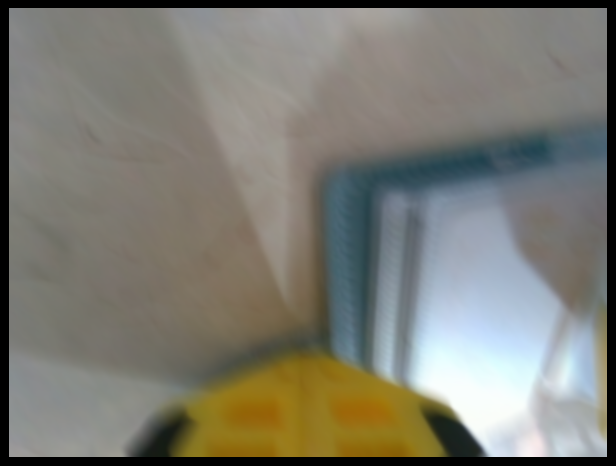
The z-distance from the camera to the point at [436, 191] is seventy-four millimetres.
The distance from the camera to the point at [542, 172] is eighty-two millimetres.
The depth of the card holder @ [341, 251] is seventy-eight millimetres.
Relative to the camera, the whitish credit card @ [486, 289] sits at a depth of eighty-nine millimetres.
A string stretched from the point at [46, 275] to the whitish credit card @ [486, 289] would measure ninety-three millimetres.
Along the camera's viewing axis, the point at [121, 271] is sixty-eight millimetres out.
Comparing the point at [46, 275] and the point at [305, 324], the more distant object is the point at [305, 324].
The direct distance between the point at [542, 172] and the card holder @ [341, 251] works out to forty-nine millimetres.
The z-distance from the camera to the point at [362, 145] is seventy-four millimetres.
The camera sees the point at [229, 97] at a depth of sixty-two millimetres.
